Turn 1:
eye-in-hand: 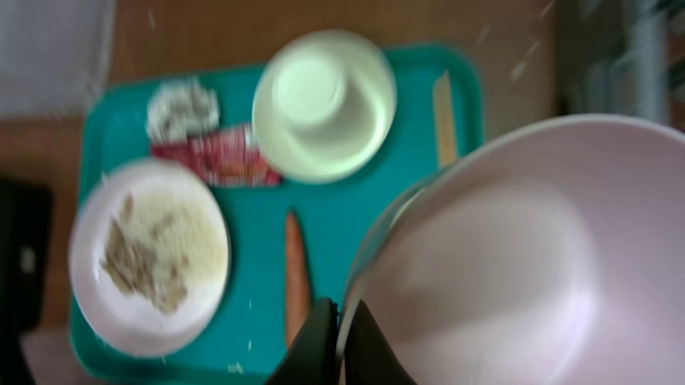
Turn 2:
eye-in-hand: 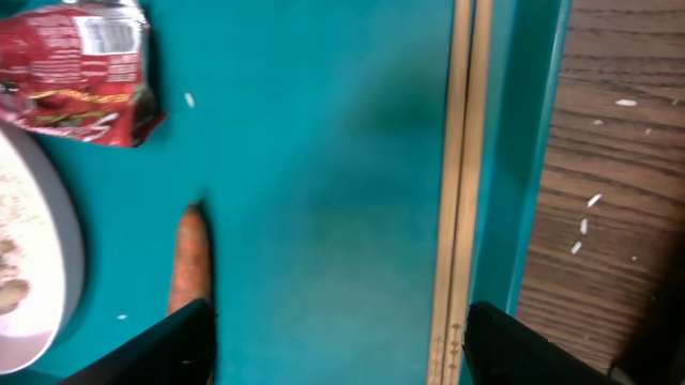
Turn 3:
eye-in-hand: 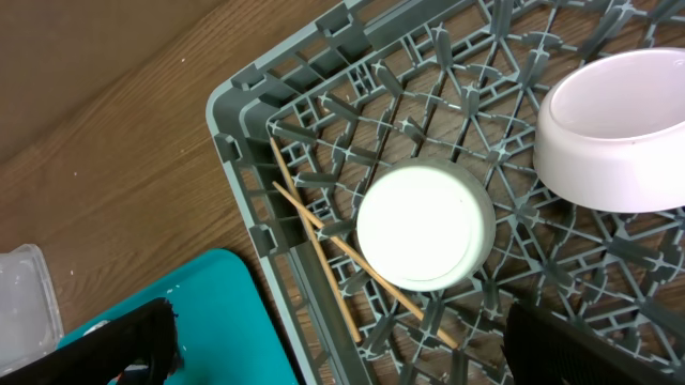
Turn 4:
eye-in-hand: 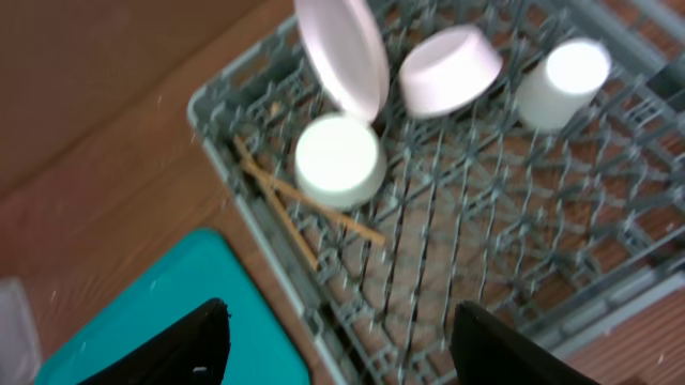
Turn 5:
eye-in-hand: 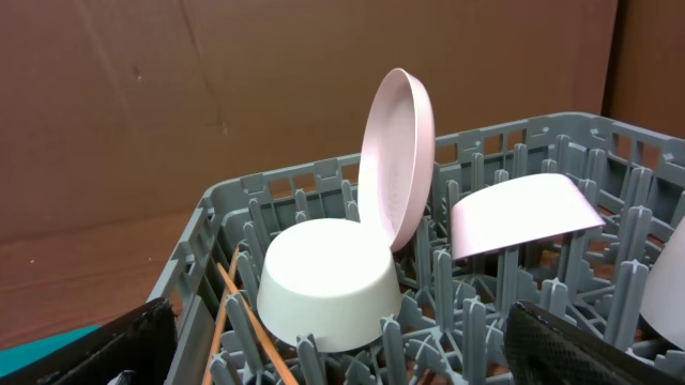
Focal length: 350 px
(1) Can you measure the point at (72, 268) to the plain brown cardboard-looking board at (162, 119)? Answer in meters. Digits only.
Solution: 0.265
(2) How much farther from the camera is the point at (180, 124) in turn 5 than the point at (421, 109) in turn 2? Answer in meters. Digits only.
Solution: 0.431
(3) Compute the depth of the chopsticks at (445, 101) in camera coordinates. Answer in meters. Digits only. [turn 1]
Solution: 0.299
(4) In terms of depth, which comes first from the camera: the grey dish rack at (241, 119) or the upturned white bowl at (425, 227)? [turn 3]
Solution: upturned white bowl
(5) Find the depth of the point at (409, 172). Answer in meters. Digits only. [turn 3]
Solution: 0.266
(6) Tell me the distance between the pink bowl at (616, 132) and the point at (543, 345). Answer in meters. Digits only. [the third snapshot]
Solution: 0.190
